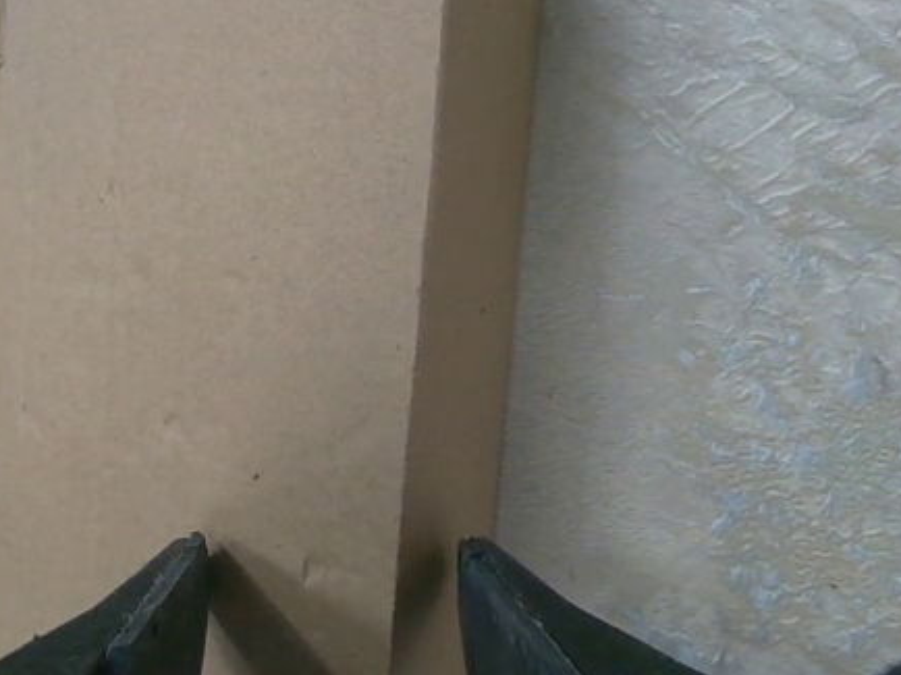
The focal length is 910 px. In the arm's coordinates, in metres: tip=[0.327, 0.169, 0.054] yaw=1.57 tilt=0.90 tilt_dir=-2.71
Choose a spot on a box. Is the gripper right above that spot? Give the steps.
Box: pixel (248, 34)
Going straight down, the gripper lands at: (335, 533)
Error right in the image ≈ -0.012 m
Error up in the image ≈ 0.081 m
Image right, in the arm's axes = (cos(yaw), sin(yaw)) = (cos(1.57), sin(1.57)) = (0.001, 1.000)
Image up, in the arm's axes = (-sin(yaw), cos(yaw)) = (-1.000, 0.001)
Move = error right × image right + error up × image up = -0.012 × (0.001, 1.000) + 0.081 × (-1.000, 0.001) = (-0.081, -0.012) m
Target = tip + move = (0.327, 0.169) + (-0.081, -0.012) = (0.246, 0.157) m
Distance to move = √((-0.081)² + (-0.012)²) = 0.082 m
Lined up (within 0.02 m)? 0.082 ≥ 0.02, so no
